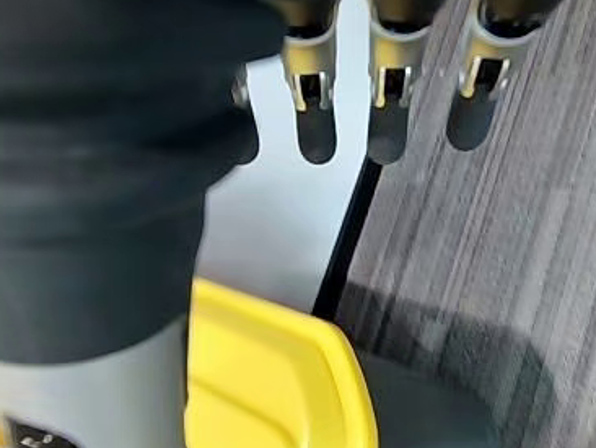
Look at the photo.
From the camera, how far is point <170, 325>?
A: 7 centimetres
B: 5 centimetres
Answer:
A
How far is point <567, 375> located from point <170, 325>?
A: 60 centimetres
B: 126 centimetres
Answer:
A
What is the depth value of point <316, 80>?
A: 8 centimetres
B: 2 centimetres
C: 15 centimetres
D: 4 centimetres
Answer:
C
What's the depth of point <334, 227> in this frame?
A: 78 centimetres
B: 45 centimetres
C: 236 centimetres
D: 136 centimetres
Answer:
A
